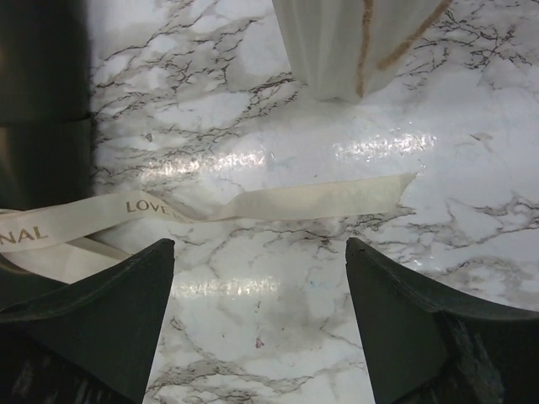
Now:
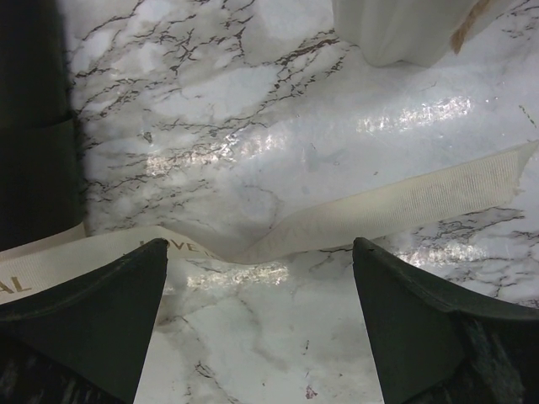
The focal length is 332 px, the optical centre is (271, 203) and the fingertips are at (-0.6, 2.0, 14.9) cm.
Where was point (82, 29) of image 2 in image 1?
[105, 52]
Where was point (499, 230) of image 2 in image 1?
[399, 222]
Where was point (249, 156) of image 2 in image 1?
[225, 156]
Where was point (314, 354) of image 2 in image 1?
[264, 312]
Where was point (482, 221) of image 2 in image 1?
[387, 215]
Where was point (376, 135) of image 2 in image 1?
[317, 149]
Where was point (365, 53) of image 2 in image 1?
[311, 90]
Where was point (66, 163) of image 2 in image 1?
[81, 152]
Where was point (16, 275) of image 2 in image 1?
[37, 225]
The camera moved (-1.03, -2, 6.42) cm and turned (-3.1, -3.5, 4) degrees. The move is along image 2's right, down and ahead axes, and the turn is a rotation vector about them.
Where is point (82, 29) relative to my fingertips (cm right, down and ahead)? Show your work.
Same point in image 1: (105, 52)
Lens distortion: small
Corrected for the turn = (105, 52) rotated by (3.1, 3.5, -4) degrees = (115, 46)
Disparity in x = 115 − 82 = 33 px
Pixels from centre = 115 − 271 = -156 px
Depth = (focal length × move right − pixels from centre × move ahead) ÷ disparity = (332 × (-1.03) − (-156) × 6.42) ÷ 33 = (-341.96 − (-1001.52)) ÷ 33 = 659.56 ÷ 33 = 20.0 cm
Right of the camera ≈ -11.7 cm
Down from the camera ≈ -10.8 cm
Offset = (right, down, depth) − fingertips = (-11.7, -10.8, 20.0) − (-0.6, 2.0, 14.9) = (-11.1, -12.8, 5.1) cm
Would closing now pinch that exact spot? no
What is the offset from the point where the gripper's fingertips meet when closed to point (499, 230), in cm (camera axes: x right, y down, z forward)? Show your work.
Same point in image 1: (399, 222)
Lens distortion: small
Corrected for the turn = (399, 222) rotated by (3.1, 3.5, -4) degrees = (423, 194)
Disparity in x = 423 − 499 = -76 px
Pixels from centre = 423 − 271 = 152 px
Depth = (focal length × move right − pixels from centre × move ahead) ÷ disparity = (332 × (-1.03) − 152 × 6.42) ÷ (-76) = (-341.96 − 975.84) ÷ (-76) = -1317.8 ÷ (-76) = 17.3 cm
Right of the camera ≈ 12.0 cm
Down from the camera ≈ 1.4 cm
Offset = (right, down, depth) − fingertips = (12.0, 1.4, 17.3) − (-0.6, 2.0, 14.9) = (12.6, -0.6, 2.4) cm
Would closing now pinch that exact spot? no
